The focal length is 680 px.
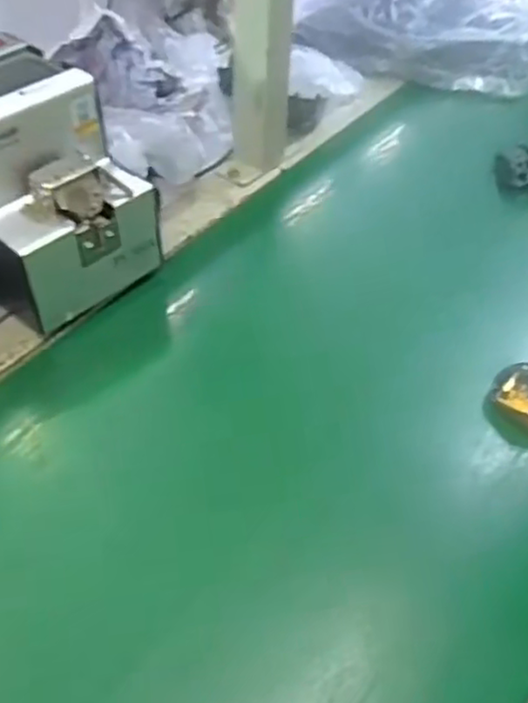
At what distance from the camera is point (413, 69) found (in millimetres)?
875

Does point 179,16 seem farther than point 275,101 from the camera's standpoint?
Yes

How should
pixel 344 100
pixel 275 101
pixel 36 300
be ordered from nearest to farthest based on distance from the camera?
pixel 36 300, pixel 275 101, pixel 344 100

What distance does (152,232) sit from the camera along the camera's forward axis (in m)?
0.561

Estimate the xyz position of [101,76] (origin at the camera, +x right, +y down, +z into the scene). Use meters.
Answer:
(-0.165, -0.275, 0.714)

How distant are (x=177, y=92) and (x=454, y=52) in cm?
34.7

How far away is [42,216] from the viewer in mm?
506

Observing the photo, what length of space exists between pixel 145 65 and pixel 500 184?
37.6cm

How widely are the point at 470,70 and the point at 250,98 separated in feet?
1.126

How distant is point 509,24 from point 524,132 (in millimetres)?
171

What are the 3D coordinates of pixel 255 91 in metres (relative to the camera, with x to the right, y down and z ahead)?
(-0.009, -0.234, 0.649)

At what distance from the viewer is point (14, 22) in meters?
0.768

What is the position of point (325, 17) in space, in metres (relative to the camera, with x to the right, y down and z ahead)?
(0.076, -0.419, 0.916)

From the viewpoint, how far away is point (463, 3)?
37.29 inches

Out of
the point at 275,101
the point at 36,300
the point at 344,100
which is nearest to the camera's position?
the point at 36,300

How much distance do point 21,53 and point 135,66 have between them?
0.573 ft

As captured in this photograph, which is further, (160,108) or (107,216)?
(160,108)

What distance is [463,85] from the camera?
0.867 meters

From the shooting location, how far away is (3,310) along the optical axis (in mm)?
553

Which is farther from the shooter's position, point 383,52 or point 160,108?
point 383,52

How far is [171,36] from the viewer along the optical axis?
80.8 cm

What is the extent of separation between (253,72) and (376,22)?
345 millimetres

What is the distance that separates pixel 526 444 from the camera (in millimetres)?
480
